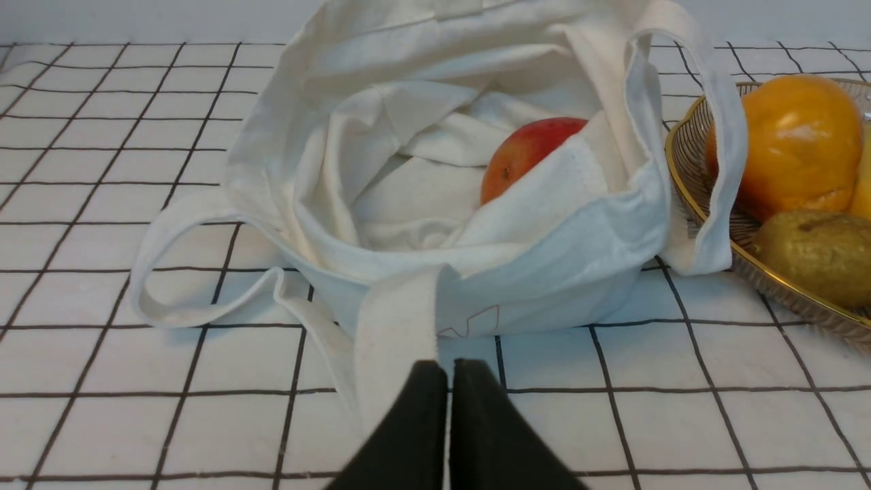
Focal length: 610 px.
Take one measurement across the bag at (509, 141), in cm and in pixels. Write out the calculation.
True span: about 26.9 cm
Opposite edges: (138, 313), (712, 48)
Span in the image = sqrt((712 - 138)^2 + (313 - 48)^2) = 632 px
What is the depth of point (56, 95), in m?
0.446
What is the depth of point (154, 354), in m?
0.279
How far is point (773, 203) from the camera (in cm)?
32.9
